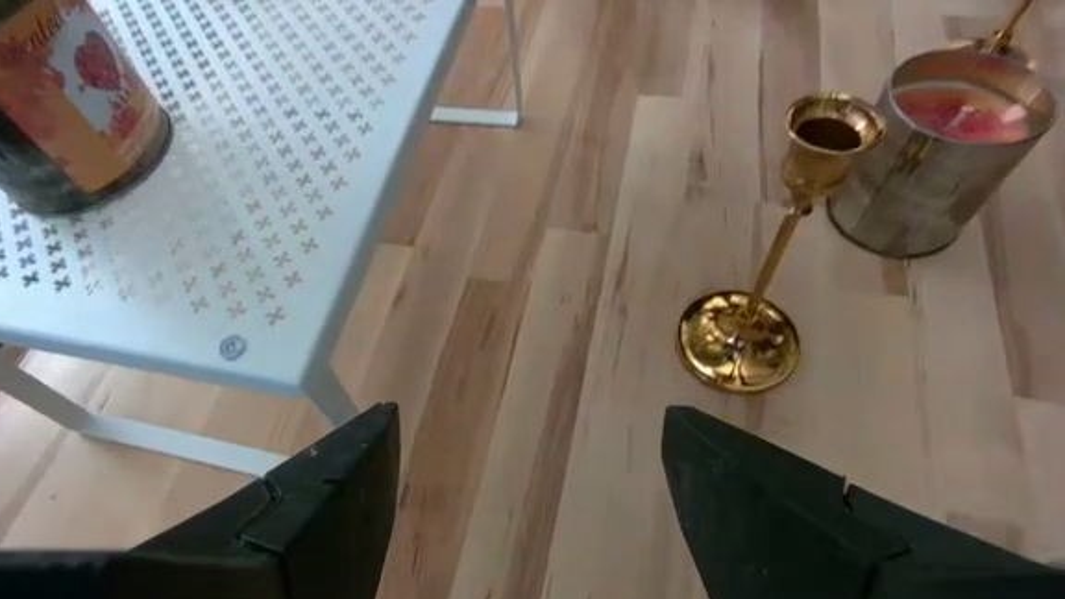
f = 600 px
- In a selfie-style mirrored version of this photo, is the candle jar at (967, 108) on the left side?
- yes
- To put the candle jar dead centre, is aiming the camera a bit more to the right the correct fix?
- yes
